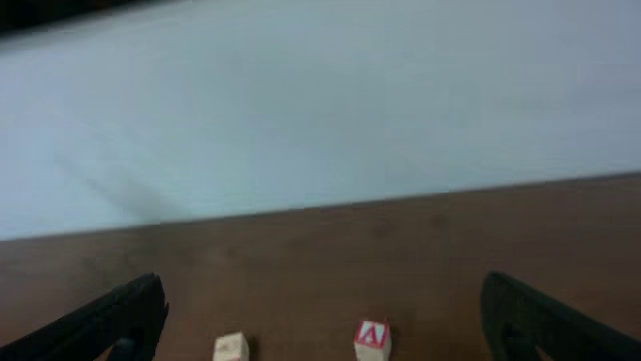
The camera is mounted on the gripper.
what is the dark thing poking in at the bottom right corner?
That's one of the gripper's black fingers.
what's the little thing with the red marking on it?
It looks like a small pale block or cube with a red-edged face and a red mark on it.
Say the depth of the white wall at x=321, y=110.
roughly 47.7 cm
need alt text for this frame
Dim, blurry wrist-camera view of two small blocks on a brown wooden-looking surface between black gripper fingers, with a pale surface behind.
